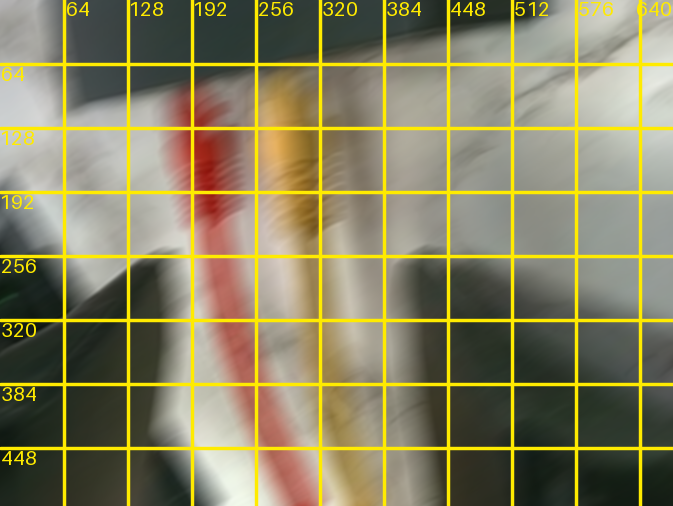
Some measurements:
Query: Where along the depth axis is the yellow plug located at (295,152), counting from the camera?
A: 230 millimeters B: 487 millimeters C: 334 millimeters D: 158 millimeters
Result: D: 158 millimeters
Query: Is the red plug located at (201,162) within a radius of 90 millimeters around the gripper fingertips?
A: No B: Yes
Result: B: Yes
